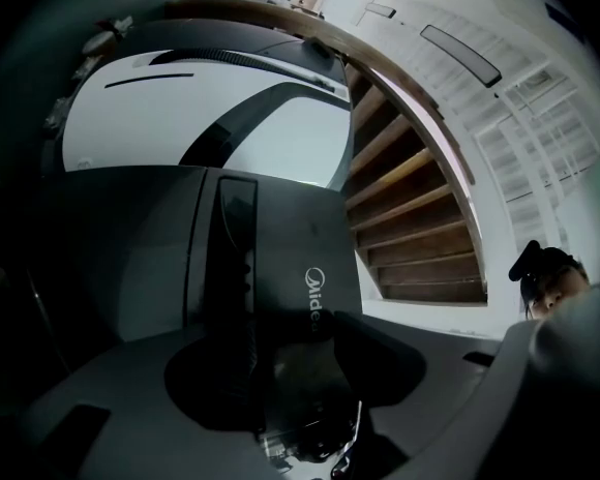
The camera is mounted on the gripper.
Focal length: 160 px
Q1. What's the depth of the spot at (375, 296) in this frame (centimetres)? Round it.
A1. It's roughly 199 centimetres from the lens.

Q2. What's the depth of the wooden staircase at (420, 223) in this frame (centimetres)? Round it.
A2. It's roughly 114 centimetres from the lens.

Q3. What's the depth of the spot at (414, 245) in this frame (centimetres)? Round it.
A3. It's roughly 132 centimetres from the lens.

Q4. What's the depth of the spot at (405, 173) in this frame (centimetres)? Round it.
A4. It's roughly 105 centimetres from the lens.

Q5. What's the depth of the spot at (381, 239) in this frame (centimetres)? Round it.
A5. It's roughly 153 centimetres from the lens.

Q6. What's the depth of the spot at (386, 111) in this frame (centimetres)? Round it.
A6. It's roughly 90 centimetres from the lens.

